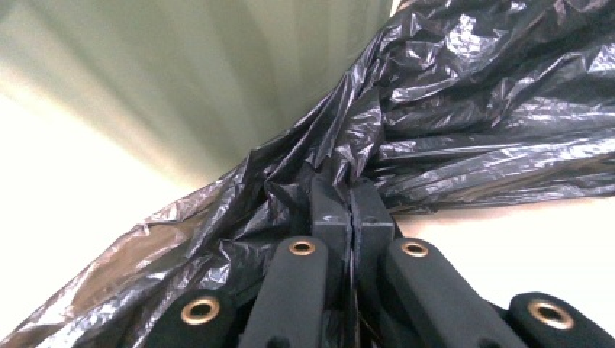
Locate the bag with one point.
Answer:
(466, 122)

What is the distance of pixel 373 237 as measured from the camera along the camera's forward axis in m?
0.075
